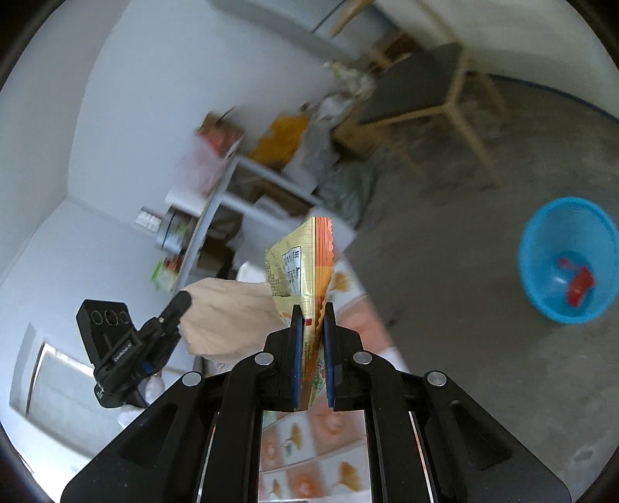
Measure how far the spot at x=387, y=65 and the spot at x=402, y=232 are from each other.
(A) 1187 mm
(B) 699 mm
(B)
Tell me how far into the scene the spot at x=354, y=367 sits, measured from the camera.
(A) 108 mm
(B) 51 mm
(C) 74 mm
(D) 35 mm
(C)
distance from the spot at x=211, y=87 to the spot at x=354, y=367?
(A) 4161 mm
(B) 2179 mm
(B)
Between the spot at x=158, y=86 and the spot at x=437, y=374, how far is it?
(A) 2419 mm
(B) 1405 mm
(A)
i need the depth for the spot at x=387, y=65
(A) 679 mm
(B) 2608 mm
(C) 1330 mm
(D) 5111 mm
(A)
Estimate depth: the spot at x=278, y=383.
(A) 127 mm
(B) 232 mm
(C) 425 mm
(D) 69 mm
(D)
